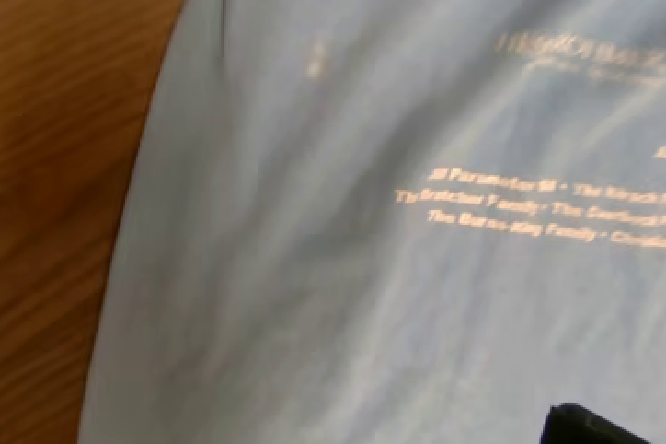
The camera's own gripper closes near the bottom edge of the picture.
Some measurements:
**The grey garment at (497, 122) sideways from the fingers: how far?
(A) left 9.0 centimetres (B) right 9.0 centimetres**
(B)

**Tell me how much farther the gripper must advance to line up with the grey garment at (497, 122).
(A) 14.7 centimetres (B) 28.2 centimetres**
(A)

